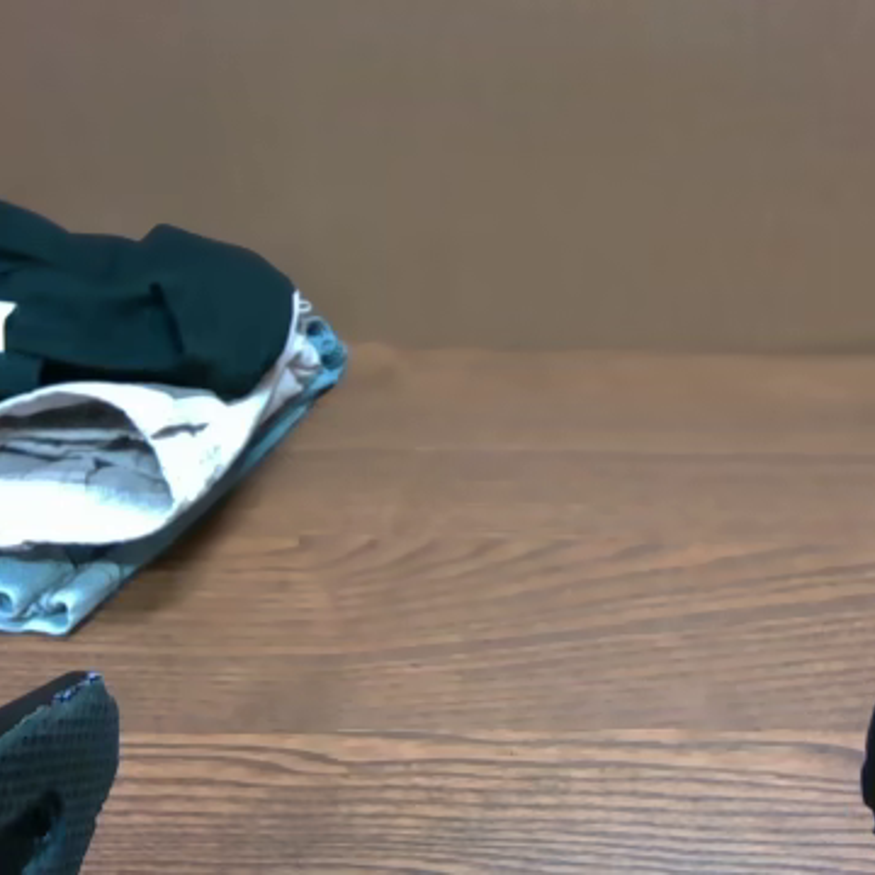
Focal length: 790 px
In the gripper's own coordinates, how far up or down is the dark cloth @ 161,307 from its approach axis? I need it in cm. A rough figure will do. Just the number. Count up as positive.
-4
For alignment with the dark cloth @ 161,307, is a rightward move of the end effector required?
No.
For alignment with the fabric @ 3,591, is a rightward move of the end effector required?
No.
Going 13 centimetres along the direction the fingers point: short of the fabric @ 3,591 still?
Yes.
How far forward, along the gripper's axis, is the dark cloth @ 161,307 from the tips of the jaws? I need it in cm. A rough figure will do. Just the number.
30
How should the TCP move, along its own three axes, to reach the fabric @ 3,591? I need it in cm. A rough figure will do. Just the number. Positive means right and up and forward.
-20, -13, 19
